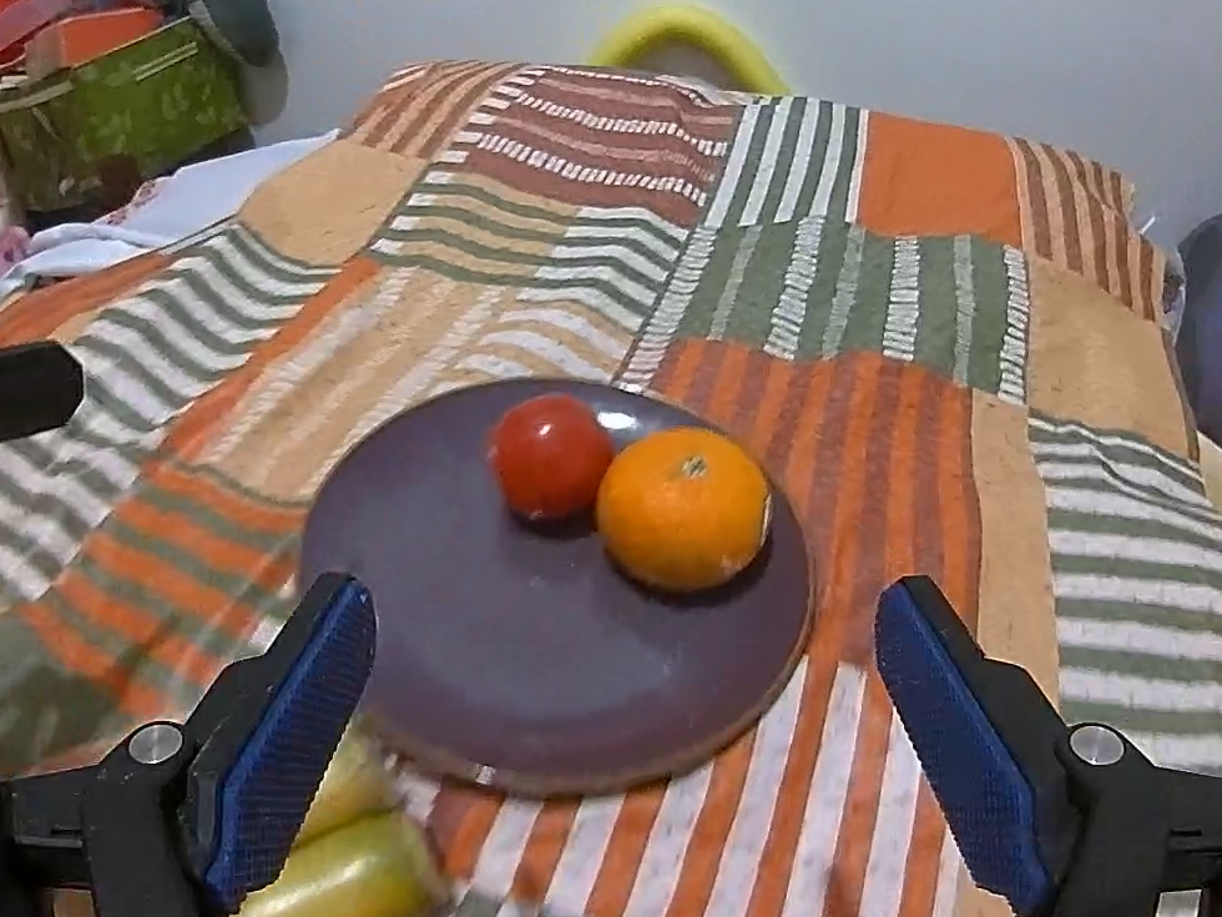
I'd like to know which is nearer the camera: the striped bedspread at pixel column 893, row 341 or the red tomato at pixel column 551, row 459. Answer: the red tomato
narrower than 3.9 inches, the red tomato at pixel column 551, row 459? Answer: yes
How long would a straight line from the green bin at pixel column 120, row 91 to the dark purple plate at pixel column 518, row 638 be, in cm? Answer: 147.4 centimetres
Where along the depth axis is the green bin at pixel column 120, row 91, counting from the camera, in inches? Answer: 46.7 inches
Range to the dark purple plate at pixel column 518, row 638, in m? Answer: 0.268 metres
